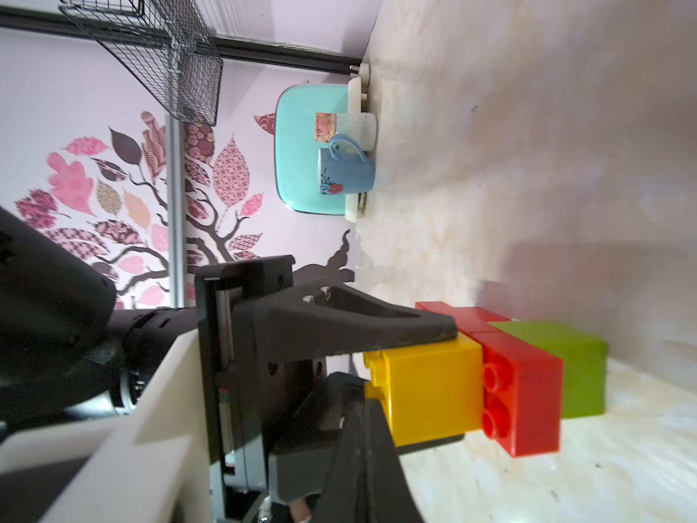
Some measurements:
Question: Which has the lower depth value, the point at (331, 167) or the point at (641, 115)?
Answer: The point at (641, 115) is closer to the camera.

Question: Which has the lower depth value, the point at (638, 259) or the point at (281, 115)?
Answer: The point at (638, 259) is closer to the camera.

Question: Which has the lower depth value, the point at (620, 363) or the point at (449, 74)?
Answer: The point at (620, 363) is closer to the camera.

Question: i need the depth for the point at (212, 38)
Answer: The camera is 698 mm from the point at (212, 38).

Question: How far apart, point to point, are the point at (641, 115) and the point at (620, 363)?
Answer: They're about 92 mm apart.

